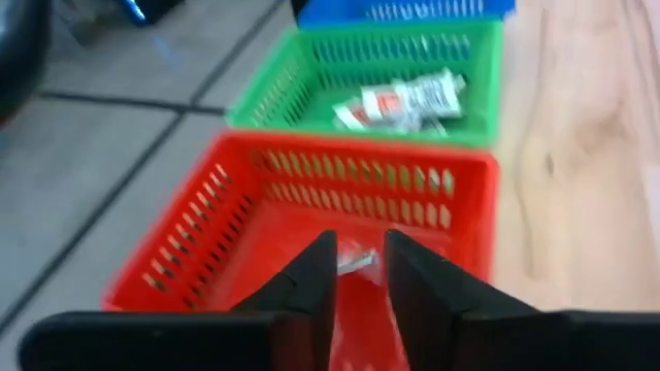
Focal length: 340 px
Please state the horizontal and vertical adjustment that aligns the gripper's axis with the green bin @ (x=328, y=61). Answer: left 1.4 centimeters, then up 6.0 centimeters
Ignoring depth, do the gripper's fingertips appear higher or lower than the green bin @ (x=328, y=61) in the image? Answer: lower
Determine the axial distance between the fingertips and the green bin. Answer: 19.0 centimeters
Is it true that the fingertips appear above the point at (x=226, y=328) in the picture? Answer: yes
